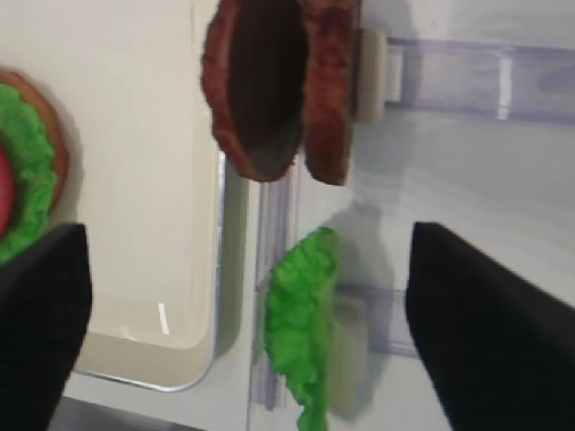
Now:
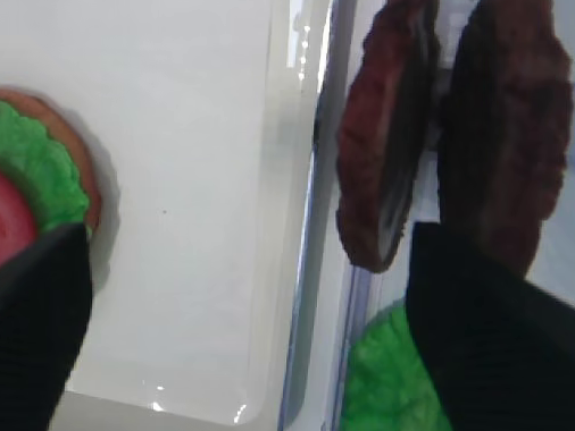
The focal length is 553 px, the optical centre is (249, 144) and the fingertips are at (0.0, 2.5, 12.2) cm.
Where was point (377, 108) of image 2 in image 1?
[220, 35]
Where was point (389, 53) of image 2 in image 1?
out of view
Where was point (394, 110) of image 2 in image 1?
[233, 36]
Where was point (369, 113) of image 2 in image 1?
[215, 40]
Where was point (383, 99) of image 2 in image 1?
[224, 29]
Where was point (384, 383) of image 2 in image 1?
[299, 302]
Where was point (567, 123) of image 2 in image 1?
[350, 41]
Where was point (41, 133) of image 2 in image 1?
[15, 97]
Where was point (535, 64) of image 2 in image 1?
out of view
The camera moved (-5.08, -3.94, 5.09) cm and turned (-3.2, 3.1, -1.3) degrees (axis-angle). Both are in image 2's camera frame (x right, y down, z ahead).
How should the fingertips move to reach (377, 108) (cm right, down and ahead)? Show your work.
Same point in image 1: (220, 35)
Lens distortion: small
Without the rotation = (220, 35) rotated by (3.2, -3.1, 1.3) degrees = (192, 1)
Shift in x = 192 - 377 = -185 px
Pixels from centre = 192 - 249 = -57 px
Depth = (focal length · move right - pixels from centre · move ahead) / shift = (553 · (-5.08) - (-57) · 5.09) / (-185) = (-2809.24 - (-290.13)) / (-185) = -2519.11 / (-185) = 13.6 cm
Right of the camera = (x - centre x) · depth / focal length = (377 - 249) · 13.6 / 553 = 3.1 cm
Down from the camera = (y - centre y) · depth / focal length = (108 - 144) · 13.6 / 553 = -0.9 cm
From the fingertips = (right, down, depth) - fingertips = (3.1, -0.9, 13.6) - (0.0, 2.5, 12.2) = (3.1, -3.4, 1.4) cm
Between the fingers? no
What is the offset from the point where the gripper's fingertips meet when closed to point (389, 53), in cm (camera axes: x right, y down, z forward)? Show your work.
Same point in image 1: out of view, so can't triangulate
Depth by eye ≈ 14.1 cm
Right of the camera = (x - centre x) · depth / focal length = (389 - 249) · 14.1 / 553 = 3.6 cm
Down from the camera = (y - centre y) · depth / focal length = (53 - 144) · 14.1 / 553 = -2.3 cm
From the fingertips = (right, down, depth) - fingertips = (3.6, -2.3, 14.1) - (0.0, 2.5, 12.2) = (3.6, -4.8, 1.9) cm
Between the fingers? no
